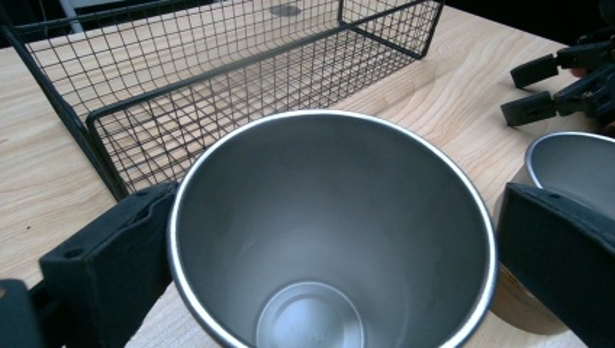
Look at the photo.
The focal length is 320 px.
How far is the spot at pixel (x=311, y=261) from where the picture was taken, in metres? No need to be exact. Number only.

0.17

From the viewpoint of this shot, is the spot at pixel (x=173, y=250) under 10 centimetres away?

yes

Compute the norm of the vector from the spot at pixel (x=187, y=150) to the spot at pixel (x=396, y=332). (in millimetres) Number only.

205

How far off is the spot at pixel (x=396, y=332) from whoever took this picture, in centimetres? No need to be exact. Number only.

13

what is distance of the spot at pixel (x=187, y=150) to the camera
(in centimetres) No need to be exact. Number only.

26

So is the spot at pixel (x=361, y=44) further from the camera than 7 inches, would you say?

yes

